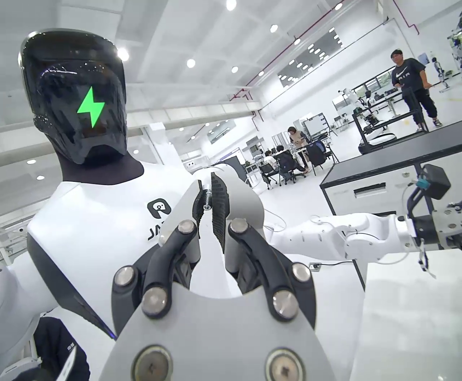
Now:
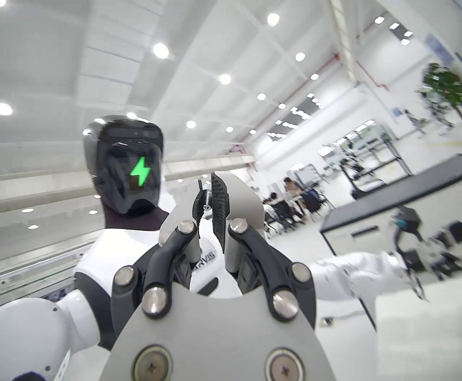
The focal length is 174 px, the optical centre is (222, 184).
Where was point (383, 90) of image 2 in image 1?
[413, 31]
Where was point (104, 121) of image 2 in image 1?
[32, 35]
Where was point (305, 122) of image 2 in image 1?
[322, 63]
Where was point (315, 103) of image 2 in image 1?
[337, 41]
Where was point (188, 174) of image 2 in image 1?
[189, 123]
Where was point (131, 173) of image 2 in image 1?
[79, 110]
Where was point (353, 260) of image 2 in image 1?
[354, 222]
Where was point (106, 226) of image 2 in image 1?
[63, 178]
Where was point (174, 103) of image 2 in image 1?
[168, 34]
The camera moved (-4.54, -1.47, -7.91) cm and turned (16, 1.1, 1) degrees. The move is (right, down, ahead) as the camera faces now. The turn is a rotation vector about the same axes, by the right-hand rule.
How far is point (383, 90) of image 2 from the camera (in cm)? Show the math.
In image 1: (413, 31)
Lens distortion: too large to triangulate
Estimated depth ~ 417.2 cm
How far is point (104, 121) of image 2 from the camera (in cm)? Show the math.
In image 1: (32, 35)
Lens distortion: too large to triangulate
Estimated depth ~ 33.8 cm
